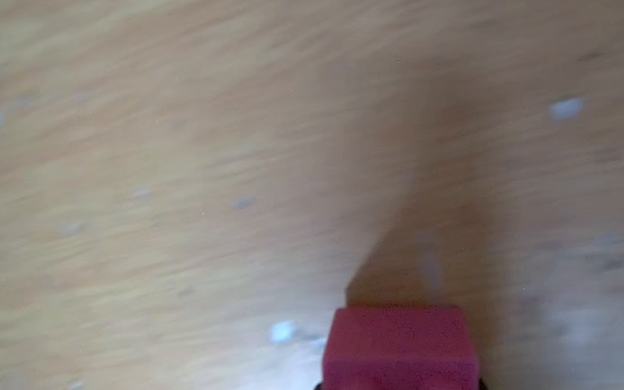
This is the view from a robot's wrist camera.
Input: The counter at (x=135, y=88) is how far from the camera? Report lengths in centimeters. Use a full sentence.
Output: The distance from the camera to the counter at (x=135, y=88) is 10.2 centimeters.
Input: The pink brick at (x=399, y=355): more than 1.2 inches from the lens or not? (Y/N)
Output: Y
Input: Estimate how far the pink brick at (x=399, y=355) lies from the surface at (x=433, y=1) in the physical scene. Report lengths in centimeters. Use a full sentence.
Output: The Euclidean distance from the surface at (x=433, y=1) to the pink brick at (x=399, y=355) measures 6.9 centimeters.
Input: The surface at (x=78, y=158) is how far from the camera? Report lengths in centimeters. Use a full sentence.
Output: Looking through the camera, the surface at (x=78, y=158) is about 11.1 centimeters away.
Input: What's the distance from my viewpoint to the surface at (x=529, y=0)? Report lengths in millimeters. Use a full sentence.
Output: Looking through the camera, the surface at (x=529, y=0) is about 69 millimeters away.
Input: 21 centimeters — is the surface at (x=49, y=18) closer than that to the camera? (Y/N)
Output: Y
